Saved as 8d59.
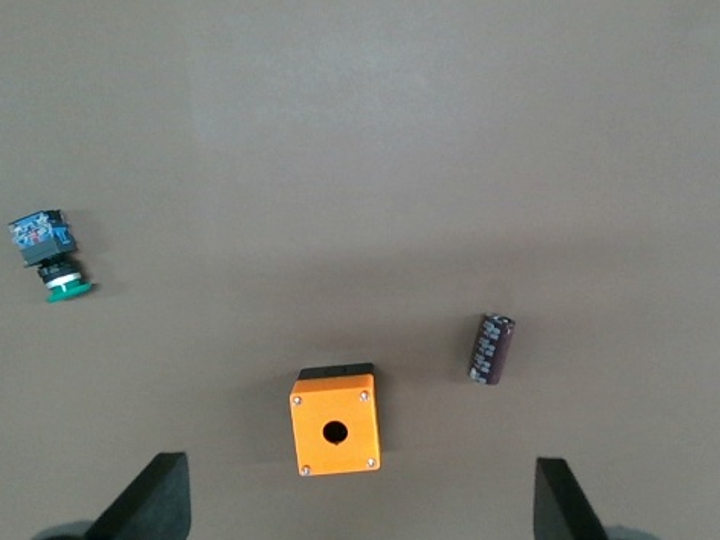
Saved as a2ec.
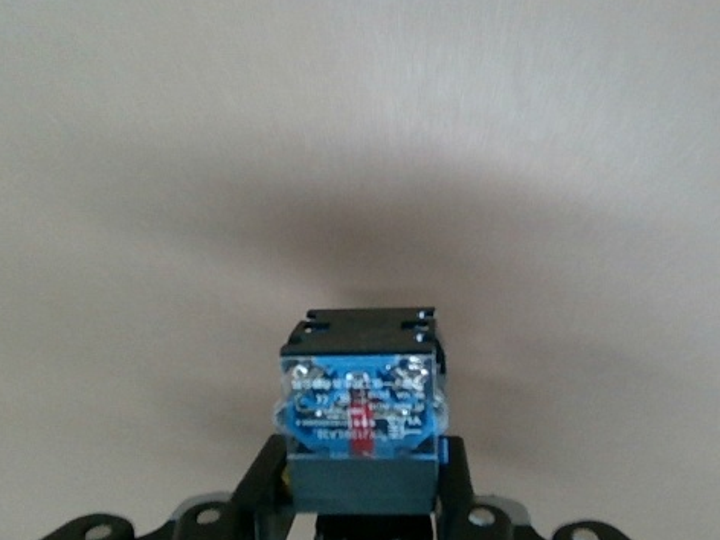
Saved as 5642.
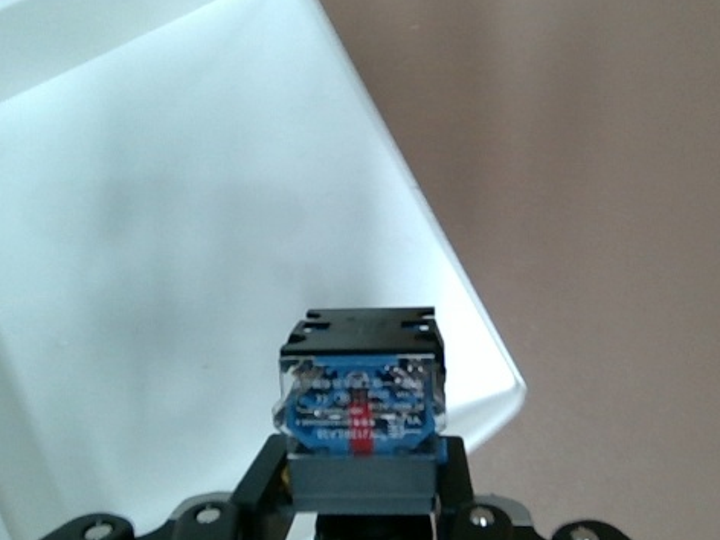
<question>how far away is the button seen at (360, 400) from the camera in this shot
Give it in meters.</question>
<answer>The camera is 0.134 m from the button seen at (360, 400).</answer>
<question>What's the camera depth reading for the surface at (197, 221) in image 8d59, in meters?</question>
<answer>Roughly 0.555 m from the viewpoint.</answer>
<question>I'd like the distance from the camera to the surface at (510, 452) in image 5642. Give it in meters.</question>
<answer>Somewhere near 0.340 m.</answer>
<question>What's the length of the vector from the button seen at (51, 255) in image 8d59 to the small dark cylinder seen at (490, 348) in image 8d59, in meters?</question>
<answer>Approximately 0.398 m.</answer>
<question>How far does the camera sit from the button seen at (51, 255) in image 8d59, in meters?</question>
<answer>The depth is 0.534 m.</answer>
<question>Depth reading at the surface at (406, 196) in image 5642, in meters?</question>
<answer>Maybe 0.301 m.</answer>
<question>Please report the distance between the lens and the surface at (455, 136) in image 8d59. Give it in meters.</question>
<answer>The surface at (455, 136) in image 8d59 sits about 0.528 m away.</answer>
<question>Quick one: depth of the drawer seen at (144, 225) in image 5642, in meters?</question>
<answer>Approximately 0.310 m.</answer>
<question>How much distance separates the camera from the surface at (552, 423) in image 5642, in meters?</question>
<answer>The camera is 0.340 m from the surface at (552, 423) in image 5642.</answer>
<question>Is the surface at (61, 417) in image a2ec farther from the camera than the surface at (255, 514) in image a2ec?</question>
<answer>Yes</answer>
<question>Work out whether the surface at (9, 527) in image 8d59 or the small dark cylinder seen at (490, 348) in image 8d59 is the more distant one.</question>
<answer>The surface at (9, 527) in image 8d59 is the farther one.</answer>
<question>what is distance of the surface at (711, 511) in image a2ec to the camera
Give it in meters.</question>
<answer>Approximately 0.202 m.</answer>
